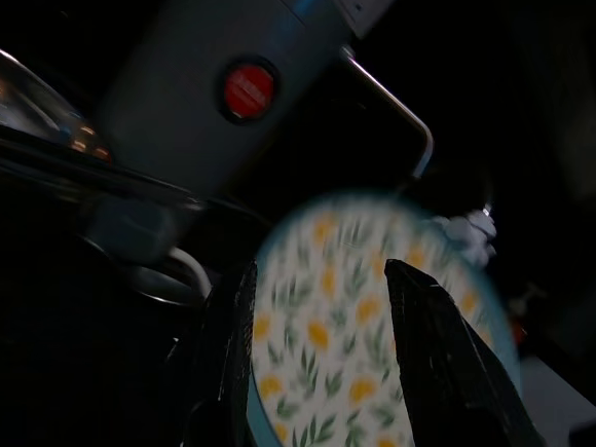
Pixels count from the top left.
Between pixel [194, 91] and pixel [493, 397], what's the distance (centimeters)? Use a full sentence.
distance from pixel [194, 91] to pixel [493, 397] is roughly 26.0 centimeters
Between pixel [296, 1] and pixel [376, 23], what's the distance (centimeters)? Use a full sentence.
distance from pixel [296, 1] to pixel [376, 23] is roughly 28.8 centimeters
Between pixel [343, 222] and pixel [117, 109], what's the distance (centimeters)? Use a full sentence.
distance from pixel [343, 222] to pixel [117, 109] is roughly 17.9 centimeters
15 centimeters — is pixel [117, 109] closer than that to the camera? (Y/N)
N.
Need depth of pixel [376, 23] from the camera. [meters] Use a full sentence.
Measured from the camera, pixel [376, 23] is 0.516 meters away.
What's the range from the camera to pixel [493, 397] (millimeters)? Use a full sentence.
Looking through the camera, pixel [493, 397] is about 66 millimeters away.
